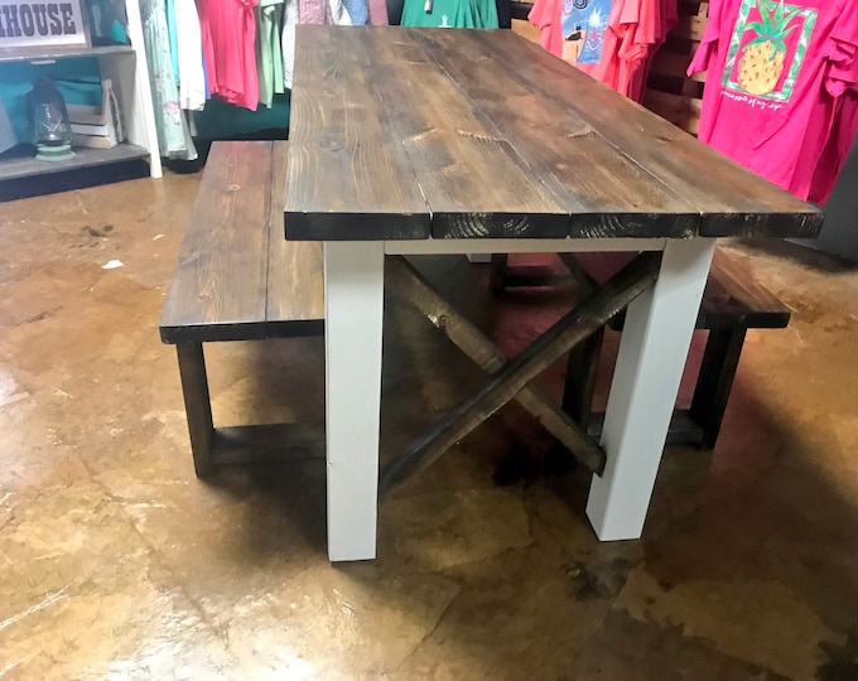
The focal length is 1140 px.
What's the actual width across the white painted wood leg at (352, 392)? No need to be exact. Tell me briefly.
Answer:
Approximately 0.1 meters.
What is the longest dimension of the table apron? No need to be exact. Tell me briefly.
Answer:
0.5 meters, roughly.
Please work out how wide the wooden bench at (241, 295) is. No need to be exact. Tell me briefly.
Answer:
0.3 meters wide.
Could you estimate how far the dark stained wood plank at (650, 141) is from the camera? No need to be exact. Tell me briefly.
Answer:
2.3 meters or so.
